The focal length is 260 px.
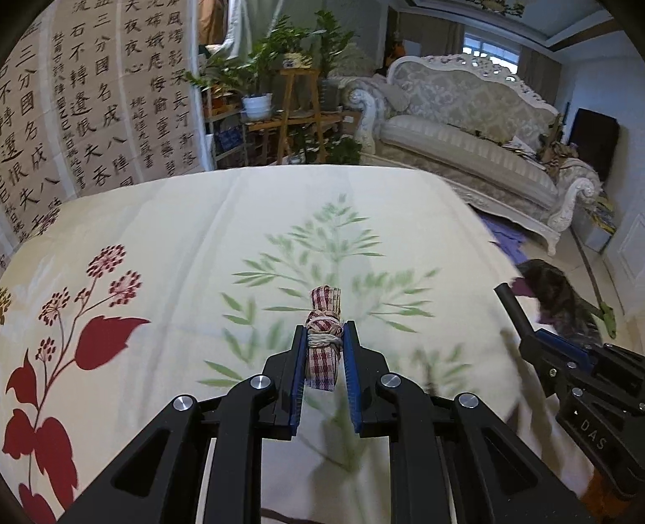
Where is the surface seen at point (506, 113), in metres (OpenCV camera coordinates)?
(1.474, -1.216, 1.389)

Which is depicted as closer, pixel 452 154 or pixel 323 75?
pixel 323 75

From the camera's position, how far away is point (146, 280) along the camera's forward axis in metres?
0.19

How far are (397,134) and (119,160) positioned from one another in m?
1.53

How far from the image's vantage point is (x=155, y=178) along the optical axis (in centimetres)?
85.6

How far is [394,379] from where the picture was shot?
2.92 inches

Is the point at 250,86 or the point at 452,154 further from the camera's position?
the point at 452,154

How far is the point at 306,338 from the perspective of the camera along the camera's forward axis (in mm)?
109

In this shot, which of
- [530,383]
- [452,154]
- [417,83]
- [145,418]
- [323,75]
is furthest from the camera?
[417,83]

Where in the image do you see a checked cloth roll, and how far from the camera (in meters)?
[323, 344], 0.109 meters

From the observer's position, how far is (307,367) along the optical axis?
0.10m

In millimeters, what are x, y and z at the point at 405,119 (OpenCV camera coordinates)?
(547, -951, 1439)

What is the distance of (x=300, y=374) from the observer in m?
0.08

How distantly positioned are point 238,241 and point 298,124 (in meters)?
1.32

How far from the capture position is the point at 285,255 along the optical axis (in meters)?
0.23

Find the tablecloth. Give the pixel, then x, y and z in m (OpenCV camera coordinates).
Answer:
(176, 223), at (-0.168, -0.045, 0.257)

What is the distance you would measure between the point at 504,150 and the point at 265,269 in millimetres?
1734

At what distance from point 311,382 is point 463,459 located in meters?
0.07

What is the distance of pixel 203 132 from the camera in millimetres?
966
